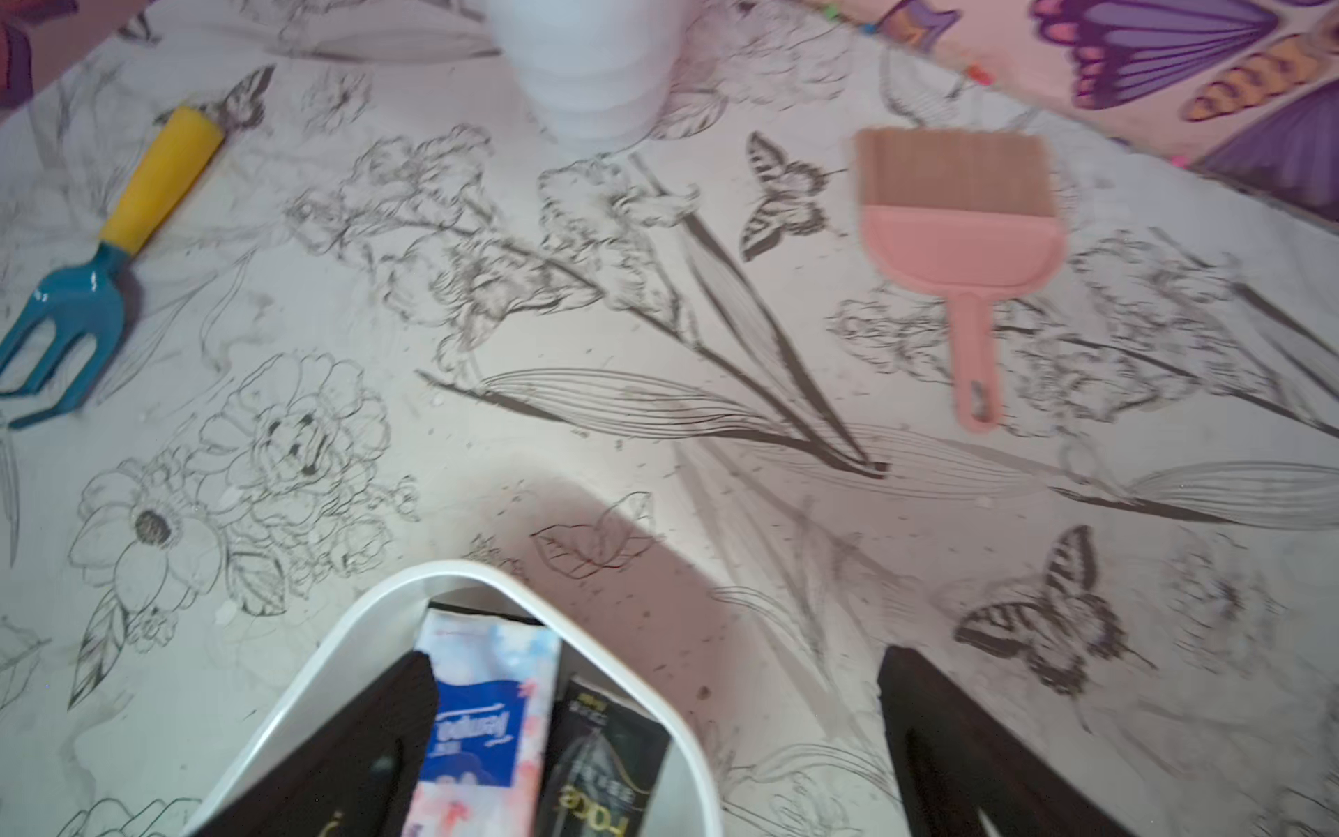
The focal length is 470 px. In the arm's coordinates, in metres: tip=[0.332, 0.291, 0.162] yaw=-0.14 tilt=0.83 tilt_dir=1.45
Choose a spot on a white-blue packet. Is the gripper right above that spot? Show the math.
White-blue packet: at (482, 697)
Where the gripper would land: (667, 634)
Offset right in the picture ≈ -0.069 m
Offset up in the picture ≈ -0.018 m
Picture right, in the arm's axes = (cos(yaw), sin(yaw)) = (cos(-0.14), sin(-0.14)) = (0.990, -0.140)
Picture up, in the arm's axes = (-sin(yaw), cos(yaw)) = (0.140, 0.990)
Move = offset right * picture right + offset up * picture up = -0.069 * (0.990, -0.140) + (-0.018) * (0.140, 0.990) = (-0.071, -0.008) m
Target = tip + move = (0.332, 0.291) + (-0.071, -0.008) = (0.261, 0.283) m
Length of the move = sqrt((-0.071)^2 + (-0.008)^2) = 0.071 m
Lined up (within 0.02 m)? 0.071 >= 0.02, so no
